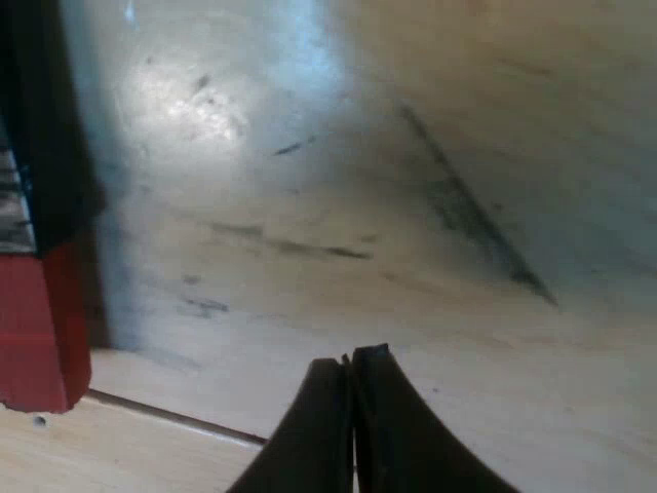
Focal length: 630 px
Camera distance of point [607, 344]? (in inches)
I'd say 6.9 in.
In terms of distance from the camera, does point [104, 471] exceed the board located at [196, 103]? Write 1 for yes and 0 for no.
1
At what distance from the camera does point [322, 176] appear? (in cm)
Somewhere near 16.3 cm.
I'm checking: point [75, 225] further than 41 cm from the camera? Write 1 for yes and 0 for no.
0
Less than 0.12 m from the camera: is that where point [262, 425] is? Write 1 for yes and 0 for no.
0
